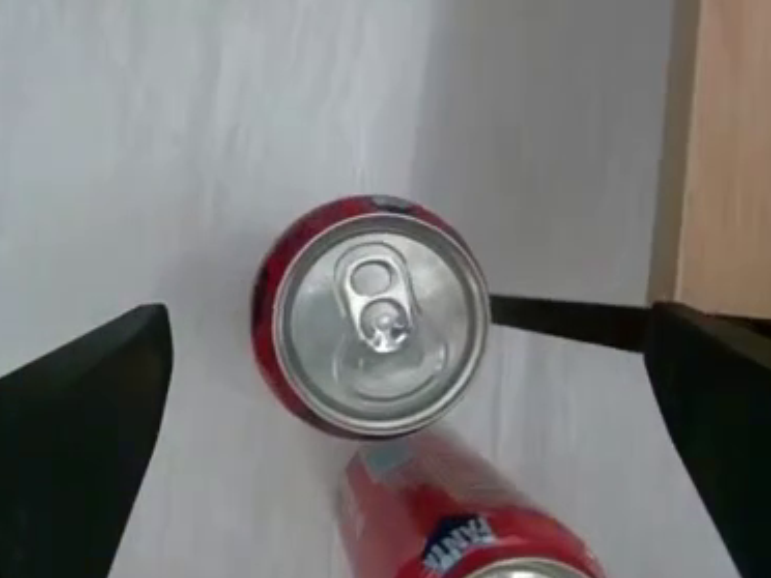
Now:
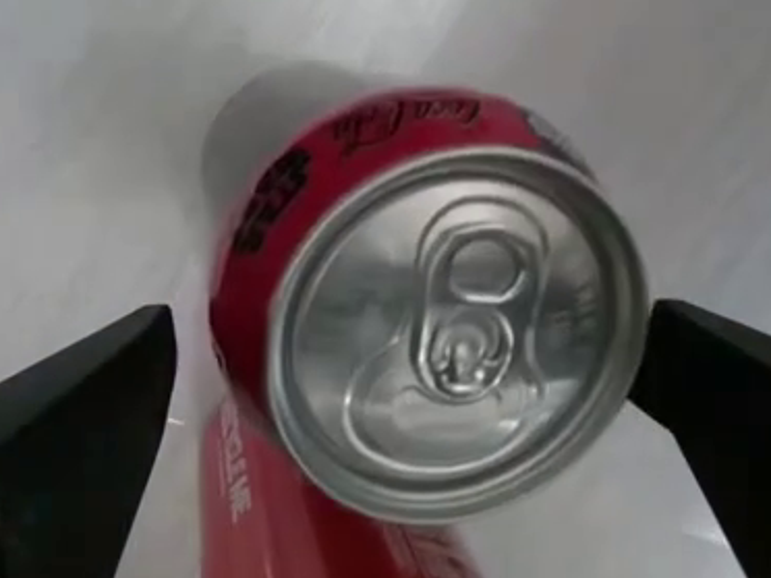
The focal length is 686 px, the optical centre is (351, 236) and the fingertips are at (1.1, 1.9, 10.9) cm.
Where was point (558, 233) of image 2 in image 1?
[417, 249]
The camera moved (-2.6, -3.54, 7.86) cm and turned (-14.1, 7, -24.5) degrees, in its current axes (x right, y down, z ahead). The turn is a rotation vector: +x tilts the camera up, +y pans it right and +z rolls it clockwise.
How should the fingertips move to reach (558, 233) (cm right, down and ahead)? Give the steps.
Same point in image 1: (417, 249)
Lens distortion: small
Corrected for the turn = (417, 249) rotated by (14.1, -7, 24.5) degrees = (360, 92)
Parallax in x = 360 - 558 = -198 px
Pixels from centre = 360 - 351 = 9 px
Depth = (focal length * move right - pixels from centre * move ahead) / parallax = (686 * (-2.6) - 9 * 7.86) / (-198) = (-1783.6 - 70.74) / (-198) = -1854.34 / (-198) = 9.4 cm
Right of the camera = (x - centre x) * depth / focal length = (558 - 351) * 9.4 / 686 = 2.8 cm
Down from the camera = (y - centre y) * depth / focal length = (233 - 236) * 9.4 / 686 = 0.0 cm
Offset = (right, down, depth) - fingertips = (2.8, 0.0, 9.4) - (1.1, 1.9, 10.9) = (1.7, -1.9, -1.5) cm
Would closing now pinch that exact spot? no
